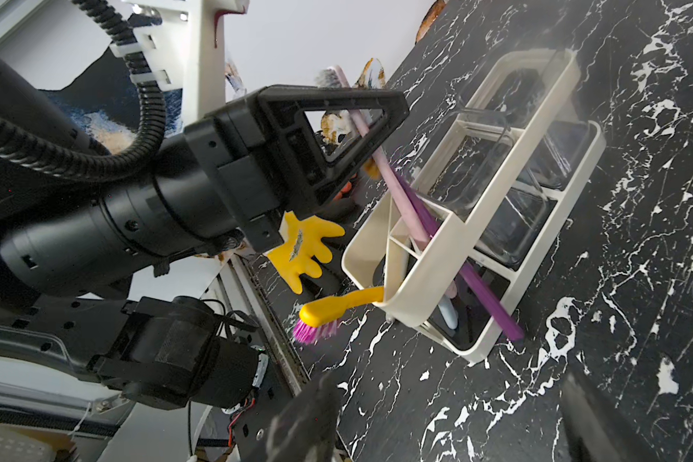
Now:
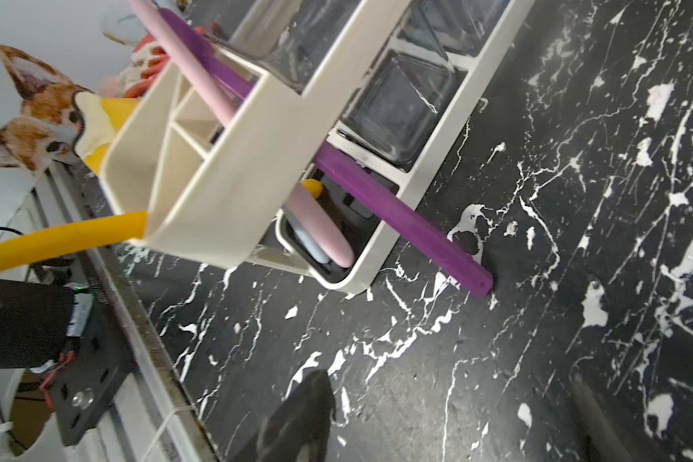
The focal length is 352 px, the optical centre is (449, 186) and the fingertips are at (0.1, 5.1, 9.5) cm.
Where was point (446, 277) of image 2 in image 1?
[548, 352]
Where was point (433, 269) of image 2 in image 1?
[536, 345]
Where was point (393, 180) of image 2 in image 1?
[505, 276]
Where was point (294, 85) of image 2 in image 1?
[460, 217]
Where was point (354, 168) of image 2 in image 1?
[474, 267]
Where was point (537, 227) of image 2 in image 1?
[617, 316]
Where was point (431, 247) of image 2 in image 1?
[534, 328]
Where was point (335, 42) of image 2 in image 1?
[484, 191]
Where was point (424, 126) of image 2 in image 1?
[527, 238]
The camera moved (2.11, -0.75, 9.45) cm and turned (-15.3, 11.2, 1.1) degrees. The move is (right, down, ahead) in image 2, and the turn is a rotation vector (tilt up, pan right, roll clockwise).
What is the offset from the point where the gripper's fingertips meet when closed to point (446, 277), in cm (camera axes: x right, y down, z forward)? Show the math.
Match in image 1: (548, 352)
Lens distortion: small, but non-square pixels can throw off triangulation
Depth ≈ 19.1 cm
Right of the camera ≈ -0.1 cm
Down from the camera ≈ 4.6 cm
Offset = (right, down, depth) - fingertips = (-0.1, 4.6, 19.1) - (0.1, 5.1, 9.5) = (-0.2, -0.5, 9.6) cm
Between the fingers? no
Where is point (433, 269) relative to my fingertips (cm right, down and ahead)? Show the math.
Match in image 1: (536, 345)
Lens distortion: small, but non-square pixels can throw off triangulation
Depth ≈ 19.6 cm
Right of the camera ≈ -0.9 cm
Down from the camera ≈ 4.3 cm
Offset = (right, down, depth) - fingertips = (-0.9, 4.3, 19.6) - (0.1, 5.1, 9.5) = (-1.0, -0.8, 10.1) cm
Between the fingers? no
